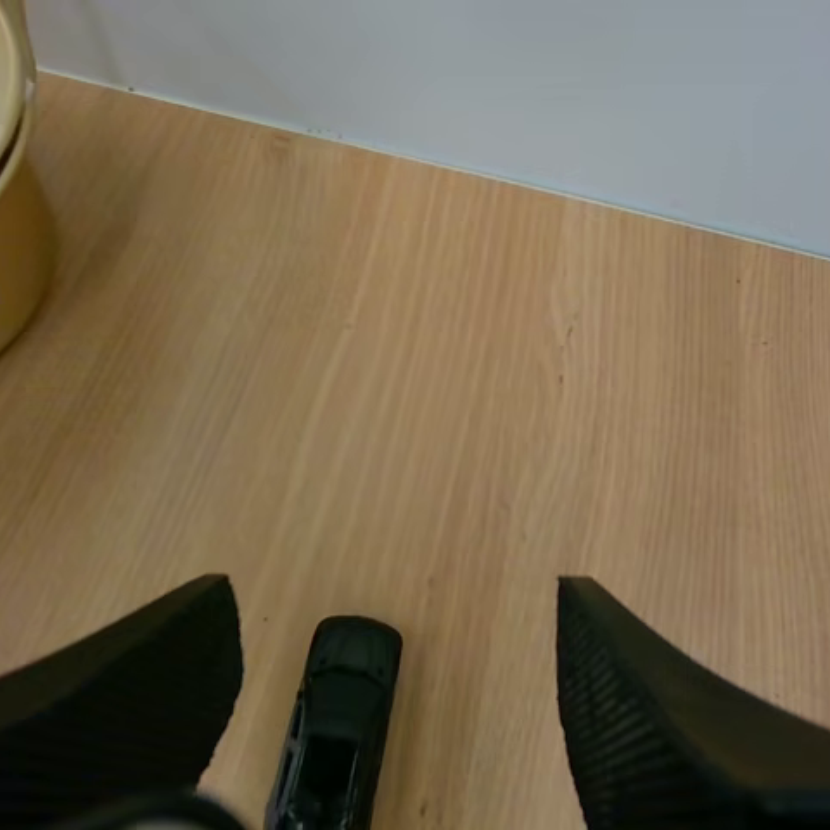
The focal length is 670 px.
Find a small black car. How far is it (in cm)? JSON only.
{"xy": [334, 716], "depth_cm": 18.2}
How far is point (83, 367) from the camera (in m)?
0.24
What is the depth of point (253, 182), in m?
0.29
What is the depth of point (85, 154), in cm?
28.3
